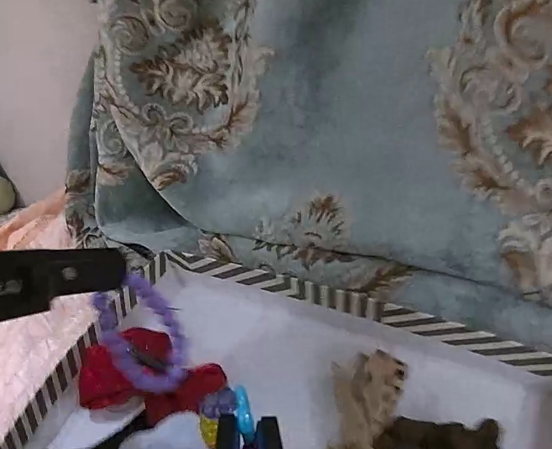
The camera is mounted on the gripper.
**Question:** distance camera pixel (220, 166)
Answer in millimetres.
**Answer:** The camera is 341 millimetres from pixel (220, 166).

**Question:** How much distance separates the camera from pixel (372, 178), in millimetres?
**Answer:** 277 millimetres.

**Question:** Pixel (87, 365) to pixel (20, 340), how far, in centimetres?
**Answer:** Roughly 13.1 centimetres.

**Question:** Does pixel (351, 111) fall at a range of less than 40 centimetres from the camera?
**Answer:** yes

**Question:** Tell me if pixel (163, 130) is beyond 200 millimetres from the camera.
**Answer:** yes

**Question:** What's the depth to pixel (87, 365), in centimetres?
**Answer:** 24.4 centimetres from the camera.

